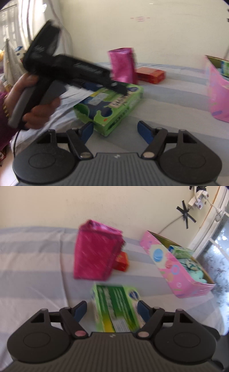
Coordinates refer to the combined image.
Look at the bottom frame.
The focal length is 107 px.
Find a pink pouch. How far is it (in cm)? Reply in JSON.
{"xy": [97, 252], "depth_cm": 15.9}
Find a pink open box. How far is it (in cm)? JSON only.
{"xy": [169, 260], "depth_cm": 29.2}
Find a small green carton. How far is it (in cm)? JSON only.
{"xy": [181, 252], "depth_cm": 35.1}
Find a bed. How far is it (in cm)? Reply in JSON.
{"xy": [28, 272], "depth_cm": 15.9}
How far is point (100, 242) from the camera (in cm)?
14.8
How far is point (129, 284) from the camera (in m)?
0.230
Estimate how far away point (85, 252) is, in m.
0.155
